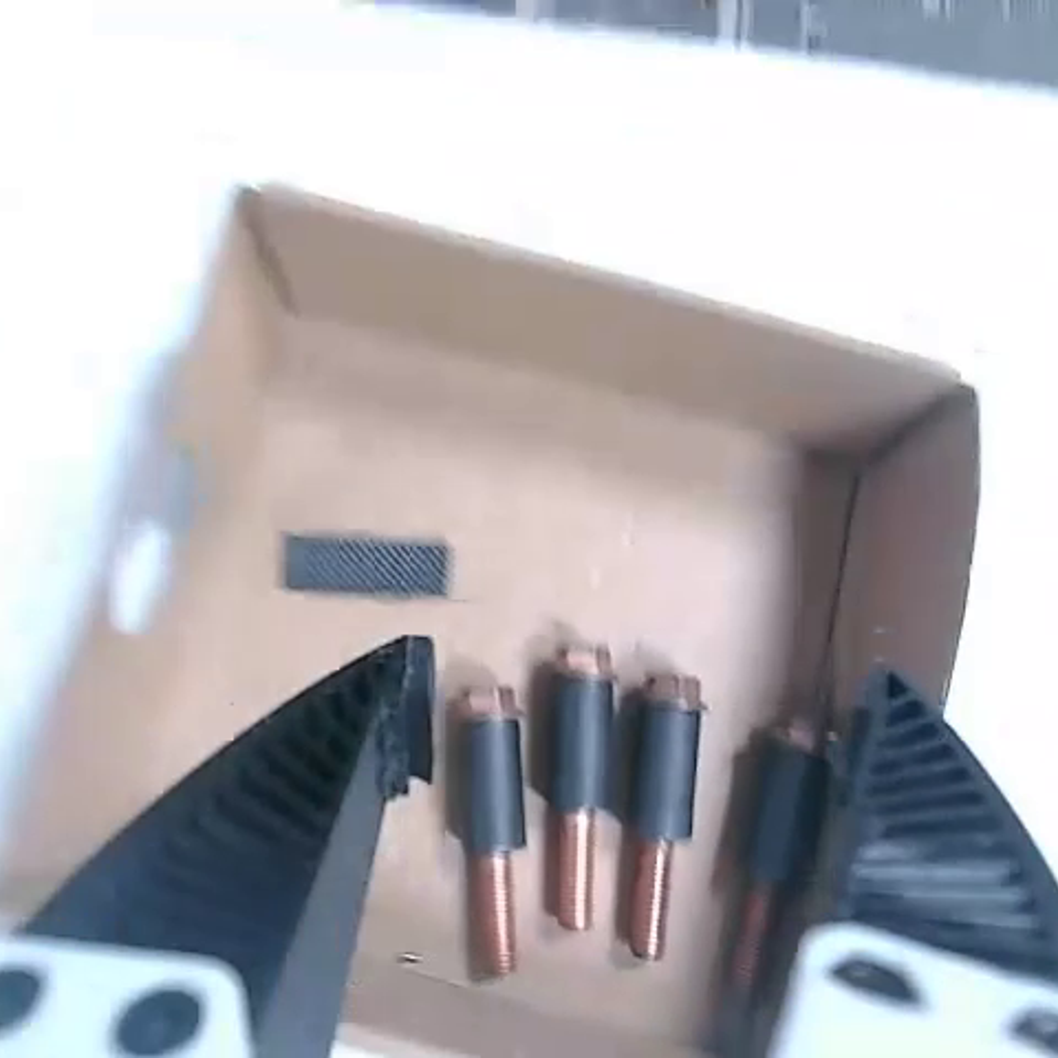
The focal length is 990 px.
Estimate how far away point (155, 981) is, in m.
0.073
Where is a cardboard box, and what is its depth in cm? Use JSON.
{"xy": [591, 309], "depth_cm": 26.8}
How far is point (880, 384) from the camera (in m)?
0.262
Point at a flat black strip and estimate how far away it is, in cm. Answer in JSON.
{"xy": [369, 565], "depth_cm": 29.5}
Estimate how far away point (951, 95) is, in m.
0.343
